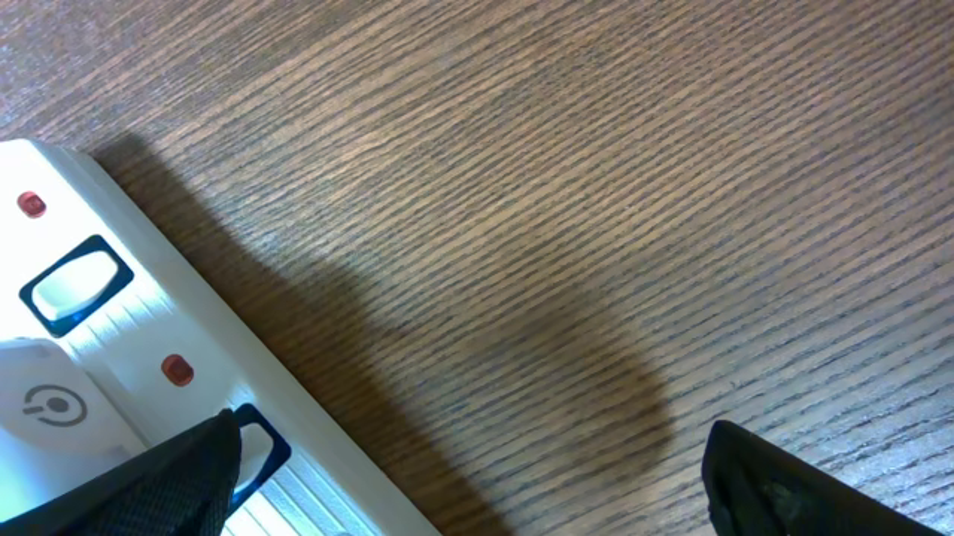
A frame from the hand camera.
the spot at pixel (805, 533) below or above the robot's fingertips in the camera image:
below
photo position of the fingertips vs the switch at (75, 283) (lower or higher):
lower
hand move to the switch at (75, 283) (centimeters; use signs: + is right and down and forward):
-9.1, -2.2, +2.5
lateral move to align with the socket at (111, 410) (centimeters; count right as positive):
-7.5
